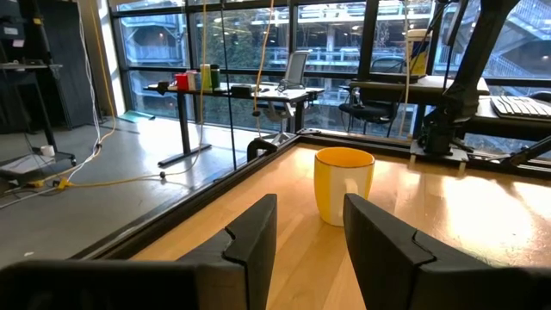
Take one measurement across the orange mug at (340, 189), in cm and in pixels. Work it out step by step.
Physical span ~ 12.5 cm
Edge pixels: (335, 226), (346, 147)
Span in the image = sqrt((346 - 335)**2 + (226 - 147)**2) = 80 px
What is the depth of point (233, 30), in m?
3.364
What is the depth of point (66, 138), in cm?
365.6
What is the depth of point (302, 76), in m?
2.788
